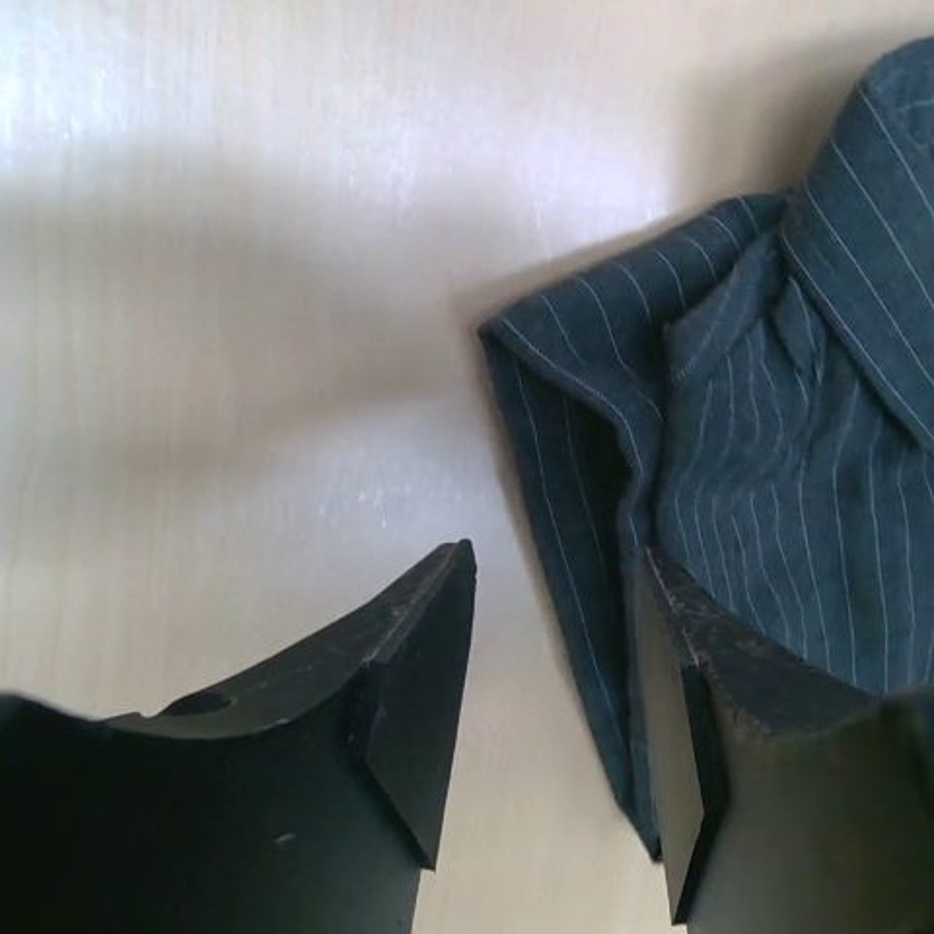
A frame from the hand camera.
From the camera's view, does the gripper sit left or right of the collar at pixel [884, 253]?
Left
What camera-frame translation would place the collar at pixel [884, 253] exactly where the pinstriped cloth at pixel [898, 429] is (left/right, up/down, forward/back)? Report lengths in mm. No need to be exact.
22 millimeters right, 44 millimeters down, 44 millimeters forward
